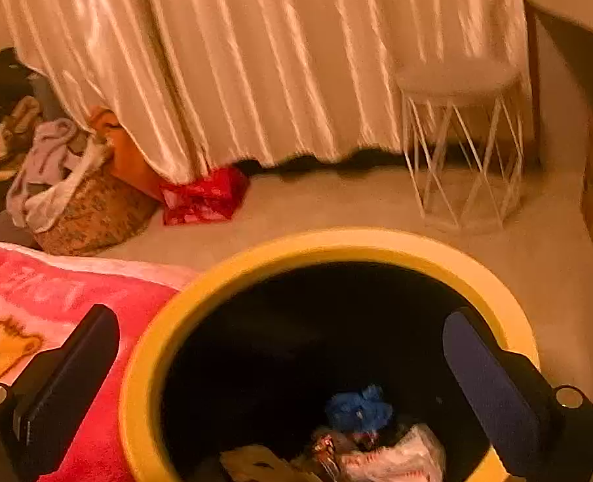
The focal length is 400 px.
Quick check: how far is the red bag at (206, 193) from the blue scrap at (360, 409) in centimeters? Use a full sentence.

From the red bag at (206, 193) to the blue scrap at (360, 409) it is 124.6 cm.

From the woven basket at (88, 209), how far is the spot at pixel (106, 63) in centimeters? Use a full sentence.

The segment joining the woven basket at (88, 209) and the spot at pixel (106, 63) has a length of 57.2 cm.

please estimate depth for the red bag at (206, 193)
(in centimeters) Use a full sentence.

The scene depth at the red bag at (206, 193) is 153.0 cm.

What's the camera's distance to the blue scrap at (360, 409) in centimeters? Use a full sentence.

The camera sees the blue scrap at (360, 409) at a depth of 41.7 cm.

